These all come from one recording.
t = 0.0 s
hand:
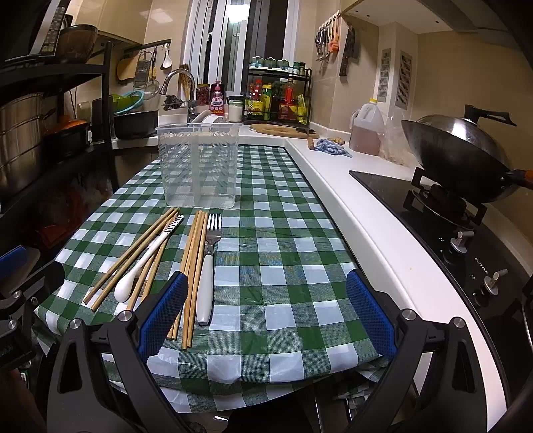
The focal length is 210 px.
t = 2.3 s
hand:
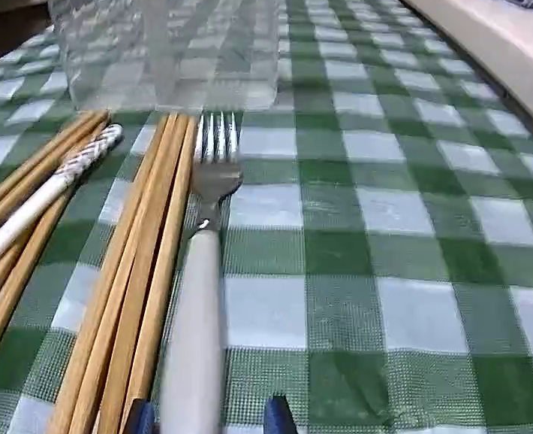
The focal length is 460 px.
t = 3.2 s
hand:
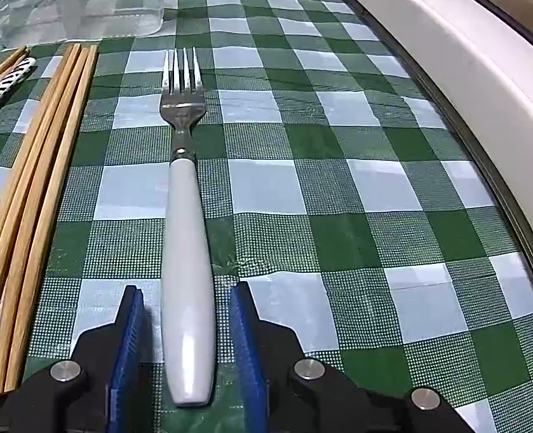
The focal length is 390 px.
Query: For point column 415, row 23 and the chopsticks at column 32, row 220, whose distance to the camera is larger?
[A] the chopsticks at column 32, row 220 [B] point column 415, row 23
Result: B
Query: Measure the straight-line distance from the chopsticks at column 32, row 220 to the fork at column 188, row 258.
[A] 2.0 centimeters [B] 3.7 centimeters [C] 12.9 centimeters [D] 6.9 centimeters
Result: D
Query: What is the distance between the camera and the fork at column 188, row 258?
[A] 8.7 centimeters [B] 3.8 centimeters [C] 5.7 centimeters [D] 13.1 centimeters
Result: D
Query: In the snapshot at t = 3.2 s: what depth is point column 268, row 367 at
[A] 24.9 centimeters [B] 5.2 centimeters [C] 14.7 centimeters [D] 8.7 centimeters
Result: D
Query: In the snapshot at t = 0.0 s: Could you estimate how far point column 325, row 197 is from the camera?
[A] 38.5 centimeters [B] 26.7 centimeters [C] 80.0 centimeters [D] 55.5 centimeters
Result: A
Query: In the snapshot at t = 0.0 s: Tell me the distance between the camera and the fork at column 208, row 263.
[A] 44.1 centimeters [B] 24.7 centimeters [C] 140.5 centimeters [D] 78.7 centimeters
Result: B
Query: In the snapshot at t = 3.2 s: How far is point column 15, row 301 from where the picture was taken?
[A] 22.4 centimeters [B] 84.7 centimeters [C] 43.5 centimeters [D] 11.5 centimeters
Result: D
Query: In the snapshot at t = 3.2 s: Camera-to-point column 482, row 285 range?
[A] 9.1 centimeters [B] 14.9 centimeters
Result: B
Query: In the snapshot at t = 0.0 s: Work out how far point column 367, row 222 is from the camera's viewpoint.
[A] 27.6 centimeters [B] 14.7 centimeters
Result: A
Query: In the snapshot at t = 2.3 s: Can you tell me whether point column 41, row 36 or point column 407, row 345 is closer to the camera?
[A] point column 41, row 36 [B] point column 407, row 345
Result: B
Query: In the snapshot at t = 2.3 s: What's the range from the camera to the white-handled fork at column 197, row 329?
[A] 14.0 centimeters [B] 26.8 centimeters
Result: A
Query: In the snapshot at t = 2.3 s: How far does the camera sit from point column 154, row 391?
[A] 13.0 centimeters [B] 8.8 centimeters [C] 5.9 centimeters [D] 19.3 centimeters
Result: A
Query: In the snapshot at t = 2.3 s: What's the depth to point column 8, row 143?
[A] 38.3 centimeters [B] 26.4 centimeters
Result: B
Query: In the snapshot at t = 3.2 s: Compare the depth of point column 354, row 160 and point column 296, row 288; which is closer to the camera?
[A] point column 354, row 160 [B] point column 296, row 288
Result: B
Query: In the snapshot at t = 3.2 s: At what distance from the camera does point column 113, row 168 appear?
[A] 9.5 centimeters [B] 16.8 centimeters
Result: B
